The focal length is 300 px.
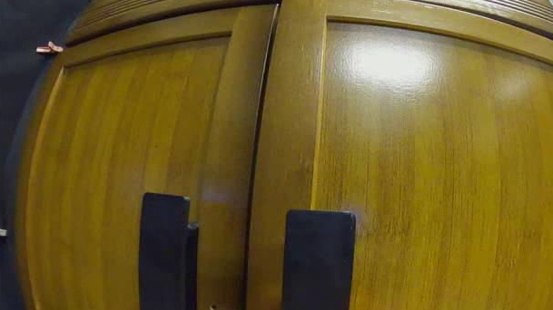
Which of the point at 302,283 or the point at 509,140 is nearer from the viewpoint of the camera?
the point at 302,283

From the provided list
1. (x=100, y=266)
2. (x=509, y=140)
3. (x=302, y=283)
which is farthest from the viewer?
(x=100, y=266)

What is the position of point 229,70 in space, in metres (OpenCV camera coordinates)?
(-0.034, -0.068, 0.197)

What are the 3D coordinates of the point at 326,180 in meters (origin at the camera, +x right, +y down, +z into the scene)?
(0.027, 0.016, 0.155)

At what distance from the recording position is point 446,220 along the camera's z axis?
5.33 inches

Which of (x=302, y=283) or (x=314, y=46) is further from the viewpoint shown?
(x=314, y=46)

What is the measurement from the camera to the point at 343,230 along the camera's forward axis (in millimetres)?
107

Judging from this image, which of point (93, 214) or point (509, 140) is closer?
point (509, 140)

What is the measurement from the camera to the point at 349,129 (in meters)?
0.160

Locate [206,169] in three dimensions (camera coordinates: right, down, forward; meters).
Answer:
(-0.043, 0.009, 0.177)

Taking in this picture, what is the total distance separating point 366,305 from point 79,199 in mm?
225

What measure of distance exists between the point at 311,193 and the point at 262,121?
2.18 inches

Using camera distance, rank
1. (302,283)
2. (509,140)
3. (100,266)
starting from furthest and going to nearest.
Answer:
(100,266)
(509,140)
(302,283)

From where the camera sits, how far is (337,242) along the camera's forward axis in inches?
4.17

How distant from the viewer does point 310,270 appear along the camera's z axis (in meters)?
0.104

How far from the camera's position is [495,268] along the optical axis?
12.0 cm

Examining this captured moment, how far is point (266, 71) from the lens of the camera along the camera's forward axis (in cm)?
18.8

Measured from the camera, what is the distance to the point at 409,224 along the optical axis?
0.140m

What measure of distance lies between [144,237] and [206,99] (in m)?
0.111

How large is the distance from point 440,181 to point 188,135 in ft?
0.522

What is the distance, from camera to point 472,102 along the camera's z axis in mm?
150

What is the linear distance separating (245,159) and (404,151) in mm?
91

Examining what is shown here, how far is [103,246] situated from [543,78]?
35.8cm
